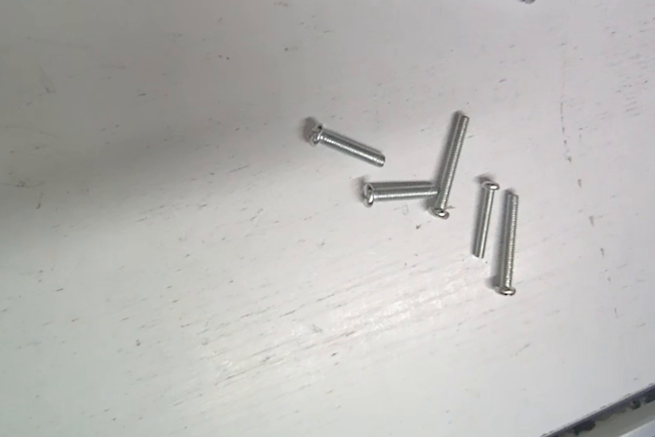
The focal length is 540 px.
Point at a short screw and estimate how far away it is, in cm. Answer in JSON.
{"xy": [459, 118], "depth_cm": 23.5}
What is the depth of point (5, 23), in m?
0.192
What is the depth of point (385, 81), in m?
0.228
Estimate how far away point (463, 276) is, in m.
0.244
